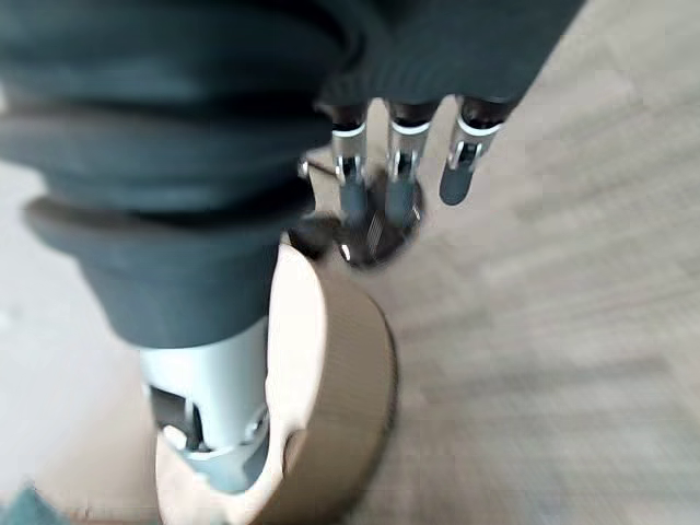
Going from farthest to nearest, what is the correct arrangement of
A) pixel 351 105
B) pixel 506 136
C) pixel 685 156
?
pixel 506 136 → pixel 685 156 → pixel 351 105

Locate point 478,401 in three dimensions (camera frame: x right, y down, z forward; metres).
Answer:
(0.275, 0.228, 0.660)

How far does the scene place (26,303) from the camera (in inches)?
31.86

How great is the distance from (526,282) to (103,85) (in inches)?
29.78

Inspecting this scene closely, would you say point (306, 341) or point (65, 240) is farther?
point (306, 341)

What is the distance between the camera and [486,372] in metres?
0.67

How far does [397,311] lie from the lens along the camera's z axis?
2.813 ft

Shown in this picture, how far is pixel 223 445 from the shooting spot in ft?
0.26

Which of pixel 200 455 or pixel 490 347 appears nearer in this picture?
pixel 200 455

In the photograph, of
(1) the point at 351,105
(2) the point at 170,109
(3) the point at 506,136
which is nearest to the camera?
(2) the point at 170,109

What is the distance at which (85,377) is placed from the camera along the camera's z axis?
2.746ft

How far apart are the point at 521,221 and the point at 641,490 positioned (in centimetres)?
48.6

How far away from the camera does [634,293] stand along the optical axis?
0.56 m

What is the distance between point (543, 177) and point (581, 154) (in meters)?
0.07

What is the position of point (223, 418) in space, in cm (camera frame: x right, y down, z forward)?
(-2.3, 2.9, 7.4)

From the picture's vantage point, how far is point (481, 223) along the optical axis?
78.4cm

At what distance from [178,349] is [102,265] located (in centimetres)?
1.9

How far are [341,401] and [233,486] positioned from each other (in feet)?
1.70

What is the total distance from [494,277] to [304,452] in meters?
0.50

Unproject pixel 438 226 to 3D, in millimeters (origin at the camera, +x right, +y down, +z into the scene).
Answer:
(261, -136, 864)

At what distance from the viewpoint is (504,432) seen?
2.017 ft

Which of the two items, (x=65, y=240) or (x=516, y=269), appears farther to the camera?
(x=516, y=269)

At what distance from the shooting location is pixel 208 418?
2.86 inches
